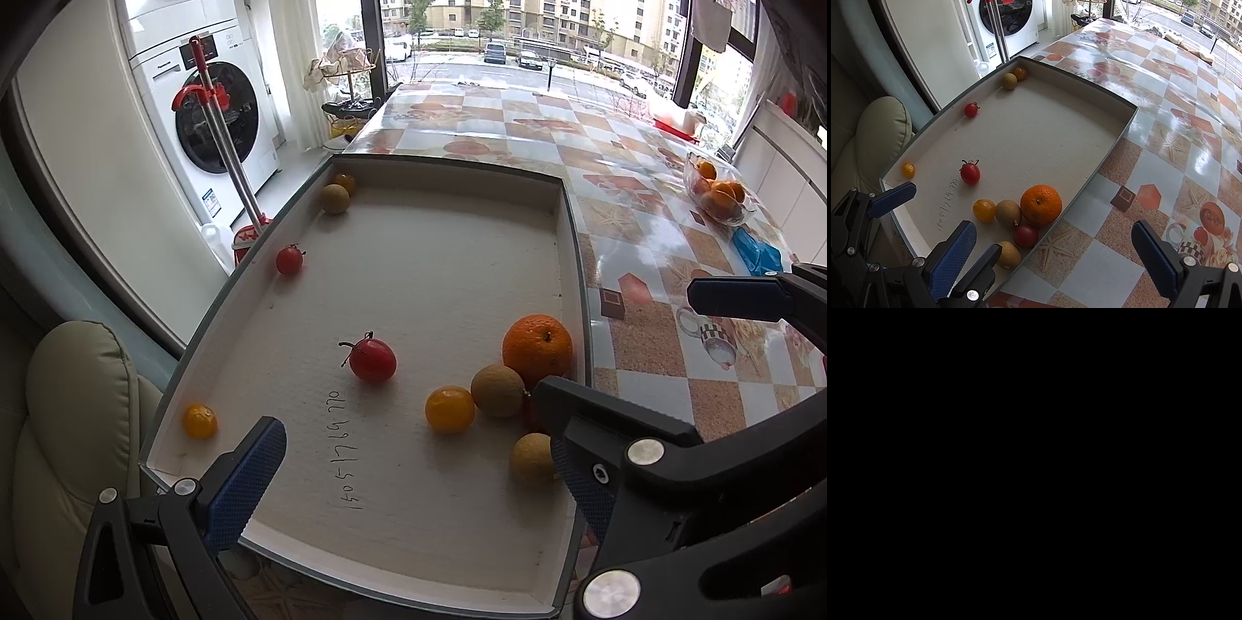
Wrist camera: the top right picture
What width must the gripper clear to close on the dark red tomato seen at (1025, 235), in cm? 2.2 centimetres
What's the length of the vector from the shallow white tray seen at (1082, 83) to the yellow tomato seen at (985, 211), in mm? 200 millimetres
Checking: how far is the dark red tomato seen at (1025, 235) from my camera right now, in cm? 15.2 centimetres
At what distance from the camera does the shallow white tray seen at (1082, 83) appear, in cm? 23.0 centimetres
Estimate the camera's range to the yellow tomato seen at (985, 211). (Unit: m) 0.162 metres
